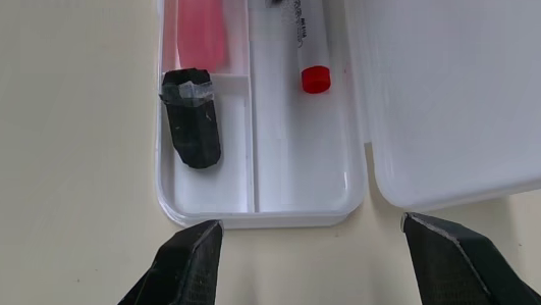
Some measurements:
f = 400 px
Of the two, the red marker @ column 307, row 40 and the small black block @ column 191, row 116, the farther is the red marker.
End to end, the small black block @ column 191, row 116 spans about 39 millimetres.
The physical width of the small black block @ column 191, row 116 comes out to 18 millimetres.
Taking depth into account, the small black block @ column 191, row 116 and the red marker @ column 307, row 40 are 69 millimetres apart.
